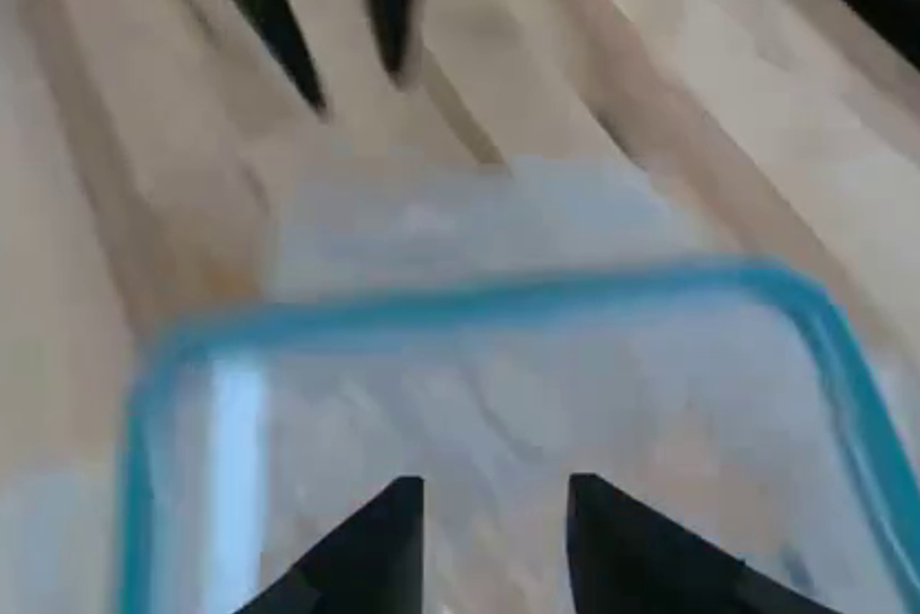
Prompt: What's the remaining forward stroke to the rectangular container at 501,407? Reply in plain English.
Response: The forward offset of the rectangular container at 501,407 from the gripper's fingertips along the approach axis is 11.9 centimetres.

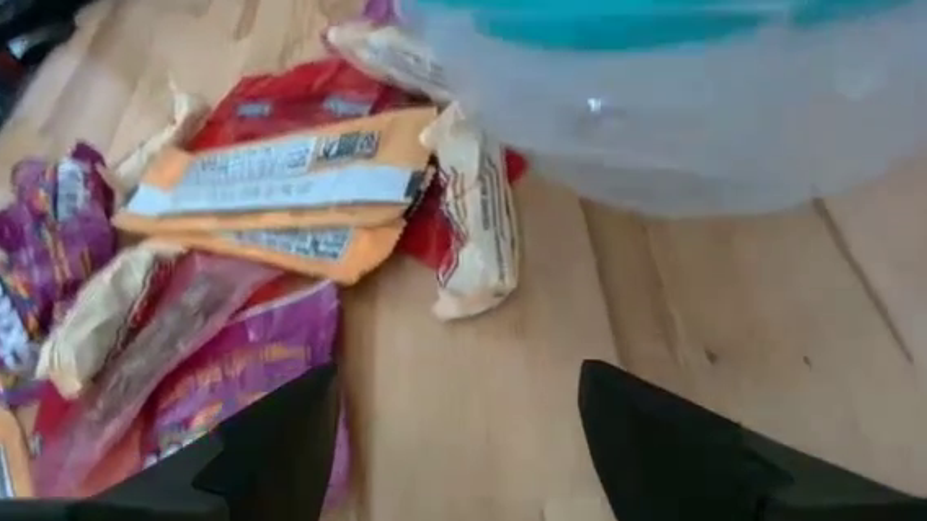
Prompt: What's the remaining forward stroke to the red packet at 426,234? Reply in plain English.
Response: The forward offset of the red packet at 426,234 from the gripper's fingertips along the approach axis is 7.5 centimetres.

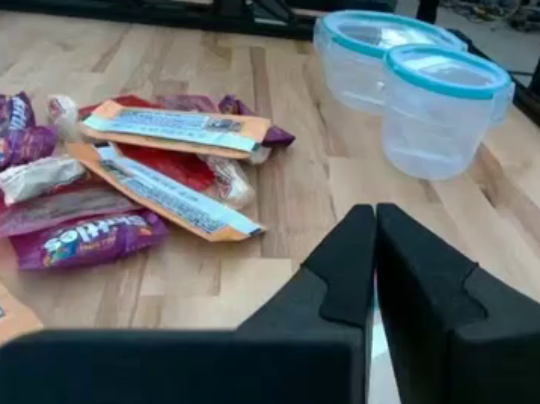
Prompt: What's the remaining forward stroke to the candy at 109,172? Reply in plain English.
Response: The forward offset of the candy at 109,172 from the gripper's fingertips along the approach axis is 22.1 centimetres.

